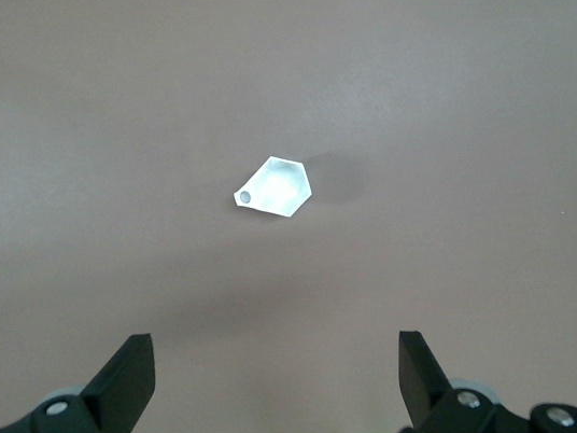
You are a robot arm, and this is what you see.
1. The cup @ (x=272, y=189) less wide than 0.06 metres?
Nope.
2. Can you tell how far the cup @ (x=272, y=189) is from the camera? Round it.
In camera coordinates, the cup @ (x=272, y=189) has a depth of 0.62 metres.
